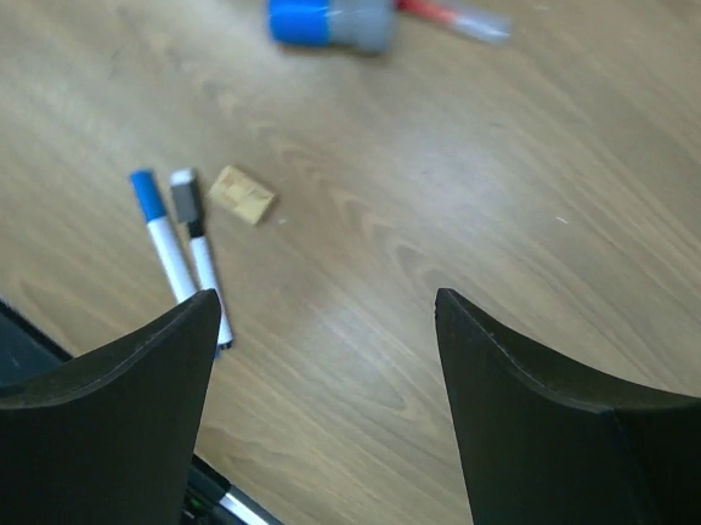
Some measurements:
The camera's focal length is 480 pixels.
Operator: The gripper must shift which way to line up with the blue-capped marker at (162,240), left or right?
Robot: left
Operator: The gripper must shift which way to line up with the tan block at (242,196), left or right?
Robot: left
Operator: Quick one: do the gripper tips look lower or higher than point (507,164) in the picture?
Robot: lower
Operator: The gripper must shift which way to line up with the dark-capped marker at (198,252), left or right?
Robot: left
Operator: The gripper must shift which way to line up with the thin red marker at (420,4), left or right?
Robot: right
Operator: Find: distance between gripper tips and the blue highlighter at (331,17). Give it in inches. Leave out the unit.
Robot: 6.4
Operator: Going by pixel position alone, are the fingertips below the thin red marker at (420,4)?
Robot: yes
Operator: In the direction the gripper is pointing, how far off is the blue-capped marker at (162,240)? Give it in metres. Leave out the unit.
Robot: 0.100
